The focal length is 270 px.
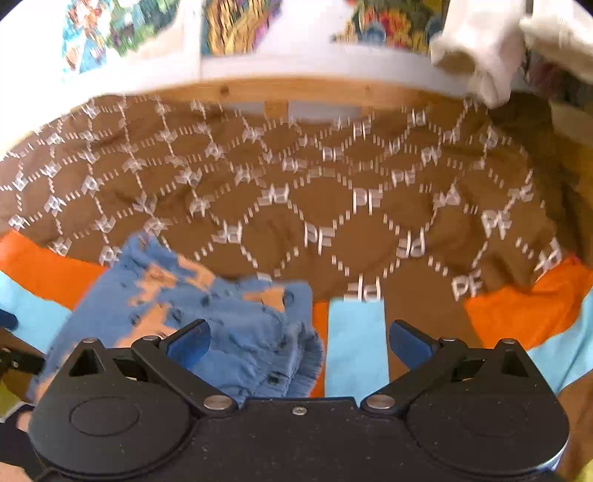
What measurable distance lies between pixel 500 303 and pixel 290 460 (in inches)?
9.80

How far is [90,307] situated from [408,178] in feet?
1.29

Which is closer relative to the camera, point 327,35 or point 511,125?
point 511,125

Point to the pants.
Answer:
[208,315]

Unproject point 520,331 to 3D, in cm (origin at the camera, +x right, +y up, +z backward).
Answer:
(18.9, -6.4, -17.6)

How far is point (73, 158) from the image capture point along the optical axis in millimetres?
328

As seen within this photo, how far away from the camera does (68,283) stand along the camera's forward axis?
0.24 metres

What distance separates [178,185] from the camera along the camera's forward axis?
0.37 m

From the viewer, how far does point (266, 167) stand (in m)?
0.40

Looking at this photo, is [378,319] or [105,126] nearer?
[378,319]

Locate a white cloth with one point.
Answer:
(493, 51)

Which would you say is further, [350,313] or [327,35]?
[327,35]

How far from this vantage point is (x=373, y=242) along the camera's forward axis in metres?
0.28

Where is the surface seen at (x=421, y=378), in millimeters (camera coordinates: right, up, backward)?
(33, -33, -64)

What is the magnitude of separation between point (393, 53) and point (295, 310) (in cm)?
58.5

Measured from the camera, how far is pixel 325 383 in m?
0.17

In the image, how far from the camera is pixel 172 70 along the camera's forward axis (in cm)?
52.8

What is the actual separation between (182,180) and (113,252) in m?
0.15

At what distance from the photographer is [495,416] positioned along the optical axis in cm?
4.2
